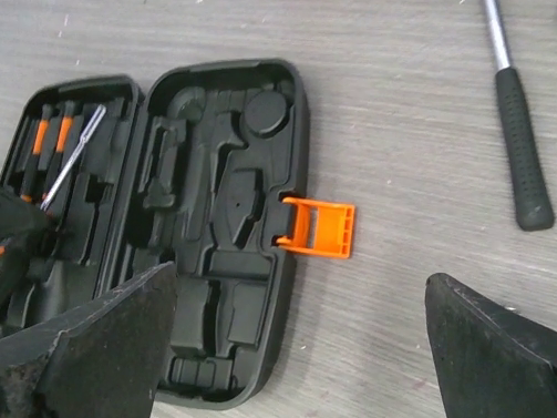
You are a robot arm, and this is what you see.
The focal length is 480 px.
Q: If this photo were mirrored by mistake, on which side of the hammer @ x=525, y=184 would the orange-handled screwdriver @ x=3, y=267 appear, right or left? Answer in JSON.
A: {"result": "right"}
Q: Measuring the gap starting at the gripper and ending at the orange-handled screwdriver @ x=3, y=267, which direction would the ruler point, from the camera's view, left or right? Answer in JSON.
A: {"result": "left"}
